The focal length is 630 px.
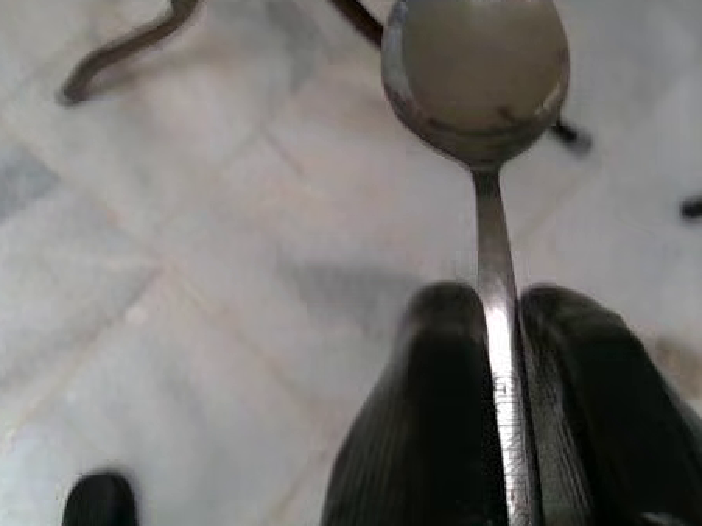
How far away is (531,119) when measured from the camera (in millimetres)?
119

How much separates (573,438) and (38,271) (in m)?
0.761

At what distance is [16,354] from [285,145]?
369mm

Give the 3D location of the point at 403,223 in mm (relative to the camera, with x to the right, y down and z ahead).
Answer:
(60, -44, 695)

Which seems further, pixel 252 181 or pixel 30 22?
pixel 30 22

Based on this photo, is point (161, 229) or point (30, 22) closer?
point (161, 229)

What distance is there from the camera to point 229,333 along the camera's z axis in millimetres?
679

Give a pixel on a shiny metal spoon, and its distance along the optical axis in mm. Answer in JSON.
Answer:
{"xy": [475, 49], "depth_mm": 120}

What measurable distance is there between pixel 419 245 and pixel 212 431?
291 millimetres

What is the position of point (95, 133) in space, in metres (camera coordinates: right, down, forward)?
(-0.306, -0.157, 0.784)

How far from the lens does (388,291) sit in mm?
673

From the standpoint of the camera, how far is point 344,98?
755 mm

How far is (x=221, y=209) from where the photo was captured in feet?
2.379

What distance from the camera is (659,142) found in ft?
2.455

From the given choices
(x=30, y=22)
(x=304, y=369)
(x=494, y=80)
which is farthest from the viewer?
(x=30, y=22)

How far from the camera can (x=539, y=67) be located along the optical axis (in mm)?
119

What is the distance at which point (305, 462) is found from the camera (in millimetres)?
632

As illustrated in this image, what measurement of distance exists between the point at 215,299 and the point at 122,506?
0.220 m
